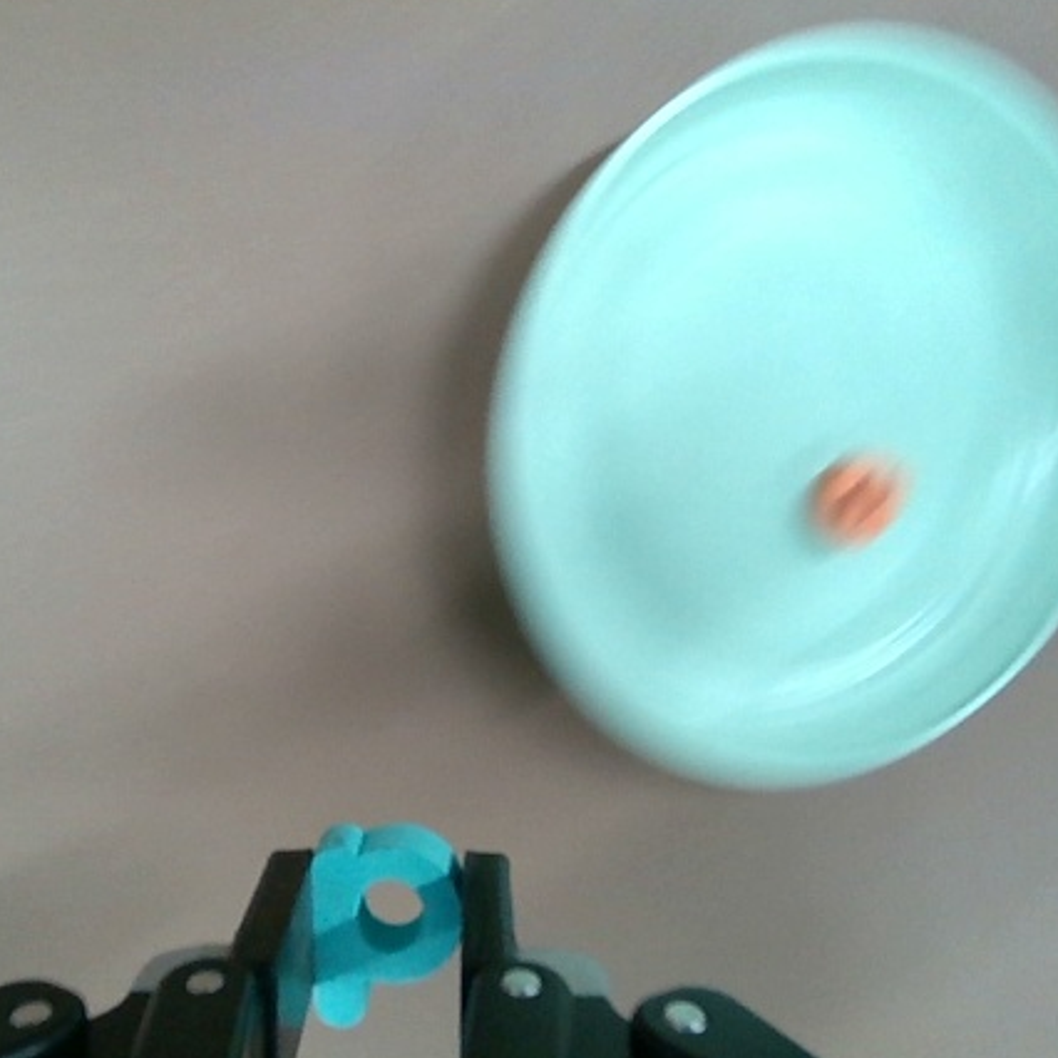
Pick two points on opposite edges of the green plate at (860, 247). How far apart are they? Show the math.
Actual span ≈ 22.7 cm
Edges: (645, 756), (995, 57)
Span in the image = √((995 − 645)² + (756 − 57)²) = 782 px
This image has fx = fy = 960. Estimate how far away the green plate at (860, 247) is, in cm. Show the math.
Depth = focal length × actual span / span in the image = 960 × 22.7 / 782 = 27.9 cm
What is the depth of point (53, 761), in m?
0.251
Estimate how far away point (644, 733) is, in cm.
26.3
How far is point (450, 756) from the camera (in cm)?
27.8
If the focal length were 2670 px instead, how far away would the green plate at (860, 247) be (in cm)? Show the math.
Depth = focal length × actual span / span in the image = 2670 × 22.7 / 782 = 77.5 cm
